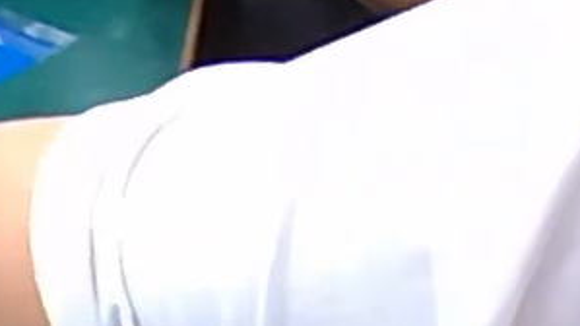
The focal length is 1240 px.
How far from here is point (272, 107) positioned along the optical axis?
0.281 meters

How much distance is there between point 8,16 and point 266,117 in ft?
2.079

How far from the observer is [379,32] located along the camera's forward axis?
27.5 cm

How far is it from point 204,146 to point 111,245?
31 mm

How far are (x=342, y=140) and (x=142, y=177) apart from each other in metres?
0.047

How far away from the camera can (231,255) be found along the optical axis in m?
0.263

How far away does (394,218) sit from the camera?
248 mm

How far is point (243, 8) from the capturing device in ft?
3.444

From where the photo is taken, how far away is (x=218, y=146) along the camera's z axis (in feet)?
0.919

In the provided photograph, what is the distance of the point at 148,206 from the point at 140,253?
1.1cm

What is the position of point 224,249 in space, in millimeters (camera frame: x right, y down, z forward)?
(-14, 18, 264)

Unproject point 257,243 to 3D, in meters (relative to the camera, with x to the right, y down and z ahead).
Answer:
(-0.007, 0.017, 0.263)

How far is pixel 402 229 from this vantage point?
24.5 cm

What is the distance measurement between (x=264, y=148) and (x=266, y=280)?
0.108 feet

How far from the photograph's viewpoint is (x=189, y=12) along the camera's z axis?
2.896 ft

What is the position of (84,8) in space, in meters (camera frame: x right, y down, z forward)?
(-0.147, -0.110, 0.883)

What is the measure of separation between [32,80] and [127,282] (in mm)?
529

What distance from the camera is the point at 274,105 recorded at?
0.281 metres
